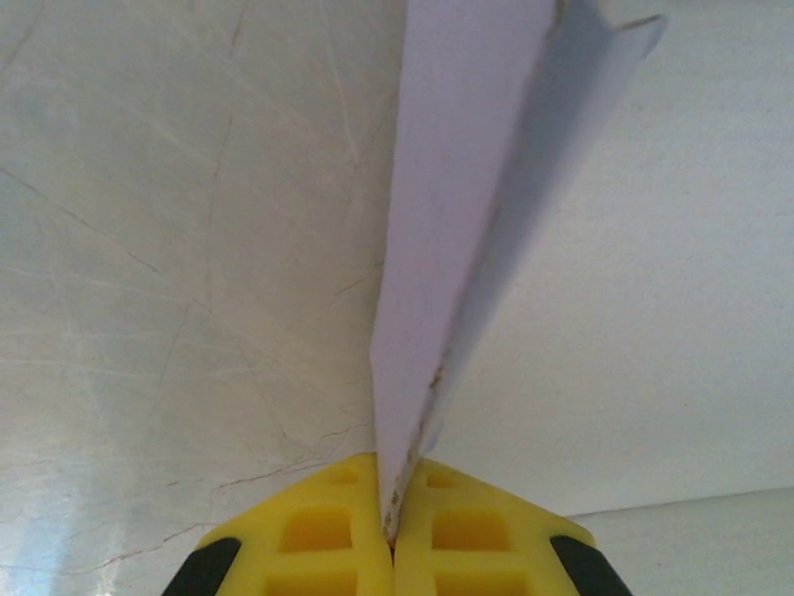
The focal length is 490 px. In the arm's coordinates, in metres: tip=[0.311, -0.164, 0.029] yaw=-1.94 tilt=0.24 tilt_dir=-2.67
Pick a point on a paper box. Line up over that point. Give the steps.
Paper box: pixel (447, 224)
Where the gripper would land: (382, 430)
Error right in the image ≈ 0.006 m
Error up in the image ≈ 0.055 m
Image right, in the arm's axes = (cos(yaw), sin(yaw)) = (cos(-1.94), sin(-1.94)) = (-0.361, -0.933)
Image up, in the arm's axes = (-sin(yaw), cos(yaw)) = (0.933, -0.361)
Move = error right × image right + error up × image up = 0.006 × (-0.361, -0.933) + 0.055 × (0.933, -0.361) = (0.049, -0.025) m
Target = tip + move = (0.311, -0.164) + (0.049, -0.025) = (0.360, -0.189) m
Distance to move = √(0.049² + (-0.025)²) = 0.055 m
Lined up before the move (within 0.02 m)? 0.055 ≥ 0.02, so no
